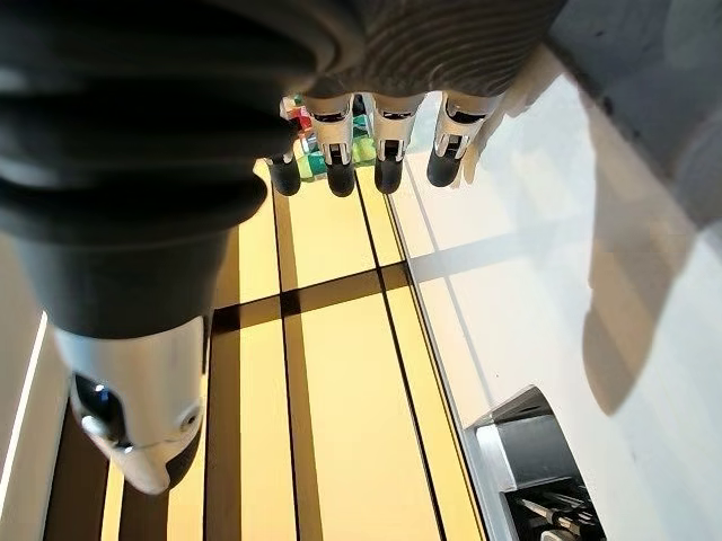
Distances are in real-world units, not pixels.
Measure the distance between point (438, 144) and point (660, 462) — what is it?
0.371 ft

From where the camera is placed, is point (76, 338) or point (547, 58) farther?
point (547, 58)

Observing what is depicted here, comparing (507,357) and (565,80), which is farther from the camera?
(507,357)

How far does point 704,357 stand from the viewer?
2.60 inches

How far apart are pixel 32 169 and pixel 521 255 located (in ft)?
0.432

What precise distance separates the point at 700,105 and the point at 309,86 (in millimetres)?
69

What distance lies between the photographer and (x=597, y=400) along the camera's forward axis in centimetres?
9.9

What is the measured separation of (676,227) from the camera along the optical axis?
0.222ft

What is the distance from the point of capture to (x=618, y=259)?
0.274ft

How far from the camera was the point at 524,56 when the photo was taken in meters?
0.084

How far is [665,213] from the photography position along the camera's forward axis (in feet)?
0.229

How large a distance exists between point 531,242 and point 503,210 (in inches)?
0.91

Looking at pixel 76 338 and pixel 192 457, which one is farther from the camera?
pixel 192 457

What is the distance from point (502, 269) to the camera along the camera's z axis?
0.146m

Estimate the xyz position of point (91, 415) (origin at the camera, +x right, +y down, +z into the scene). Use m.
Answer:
(-0.048, 0.024, 0.068)

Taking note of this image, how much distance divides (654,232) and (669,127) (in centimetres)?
2.0

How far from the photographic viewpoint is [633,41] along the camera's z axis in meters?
0.072

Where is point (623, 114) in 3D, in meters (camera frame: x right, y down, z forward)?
(0.060, -0.037, 0.076)

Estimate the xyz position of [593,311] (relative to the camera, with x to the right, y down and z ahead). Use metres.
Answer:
(0.066, 0.006, 0.095)

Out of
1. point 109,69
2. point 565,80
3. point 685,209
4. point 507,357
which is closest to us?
point 109,69

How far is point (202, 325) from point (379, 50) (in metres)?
0.065

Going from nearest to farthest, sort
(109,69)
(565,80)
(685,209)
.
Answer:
(109,69), (685,209), (565,80)

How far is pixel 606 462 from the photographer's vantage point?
0.328 feet
